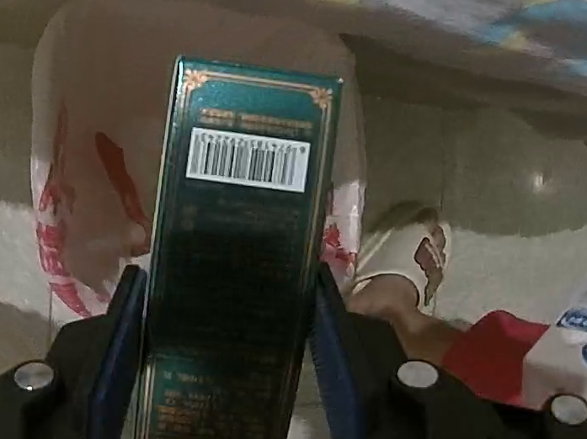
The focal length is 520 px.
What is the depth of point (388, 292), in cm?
53.2
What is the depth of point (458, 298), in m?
0.643
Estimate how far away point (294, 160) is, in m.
0.108
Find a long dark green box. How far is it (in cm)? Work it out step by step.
Pixel: (242, 192)
Opposite edges: (149, 293), (310, 313)
Span in pixels = √((310 - 149)² + (313 - 293)²) = 162 px
Actual span ≈ 3.5 cm
Depth = focal length · actual span / span in pixels = 520 · 3.5 / 162 = 11.2 cm
